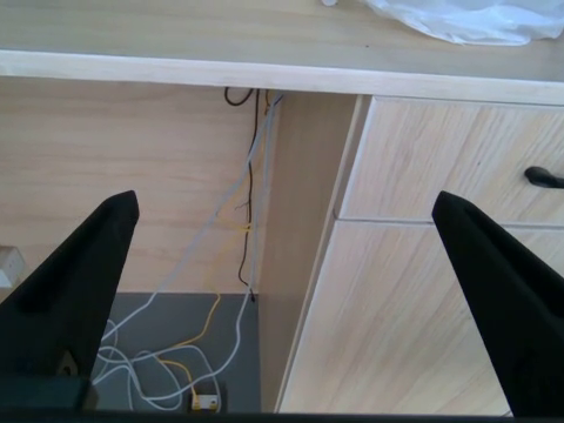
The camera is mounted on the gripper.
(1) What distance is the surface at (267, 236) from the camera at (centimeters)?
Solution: ~95.5 centimeters
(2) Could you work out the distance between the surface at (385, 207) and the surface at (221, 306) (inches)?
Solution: ~34.8 inches
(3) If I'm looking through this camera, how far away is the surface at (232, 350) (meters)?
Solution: ~1.082 meters
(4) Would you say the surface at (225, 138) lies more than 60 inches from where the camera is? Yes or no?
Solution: No
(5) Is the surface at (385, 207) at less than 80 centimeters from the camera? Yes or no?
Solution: Yes
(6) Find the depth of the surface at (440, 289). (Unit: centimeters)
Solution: ~47.0 centimeters
